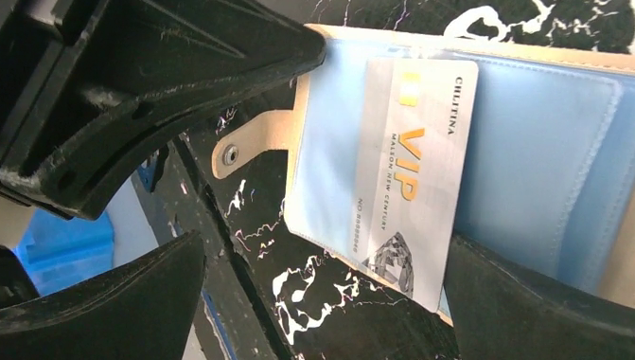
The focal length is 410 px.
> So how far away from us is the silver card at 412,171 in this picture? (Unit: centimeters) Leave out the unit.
14.9
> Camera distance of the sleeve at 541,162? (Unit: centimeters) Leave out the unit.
11.3
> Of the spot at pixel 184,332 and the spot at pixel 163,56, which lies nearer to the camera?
spot at pixel 184,332
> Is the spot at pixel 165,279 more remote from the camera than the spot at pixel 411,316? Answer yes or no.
No.
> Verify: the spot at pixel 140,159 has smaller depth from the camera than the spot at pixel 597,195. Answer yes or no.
No.
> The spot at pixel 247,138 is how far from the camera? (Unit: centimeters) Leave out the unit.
20.5
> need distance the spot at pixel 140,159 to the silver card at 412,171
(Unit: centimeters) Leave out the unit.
10.7
